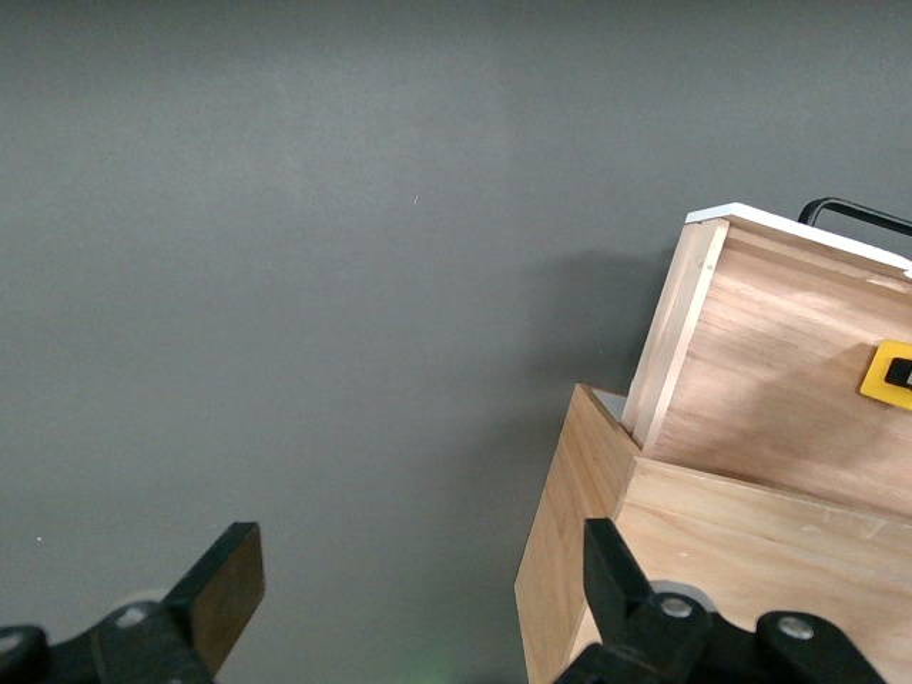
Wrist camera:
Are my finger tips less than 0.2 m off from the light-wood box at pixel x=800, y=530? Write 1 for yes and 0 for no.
0
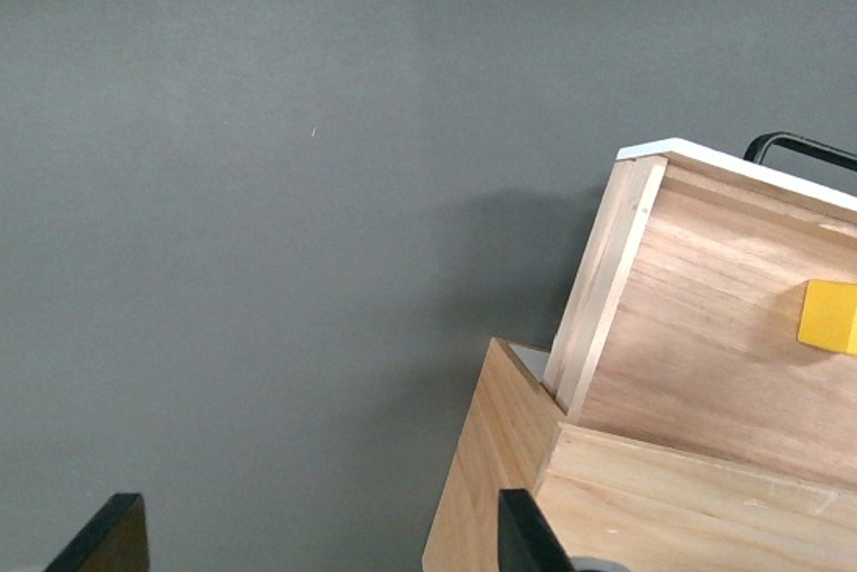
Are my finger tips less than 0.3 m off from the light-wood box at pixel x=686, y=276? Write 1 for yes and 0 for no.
0
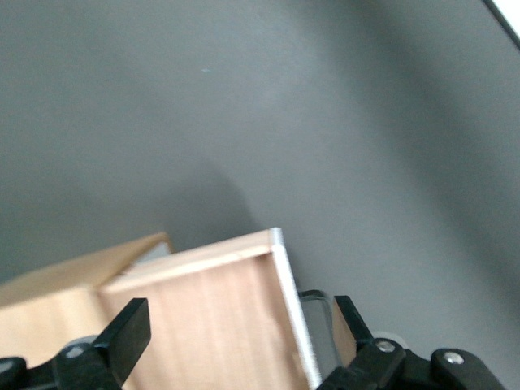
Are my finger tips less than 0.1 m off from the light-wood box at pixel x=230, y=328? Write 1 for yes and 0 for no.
0
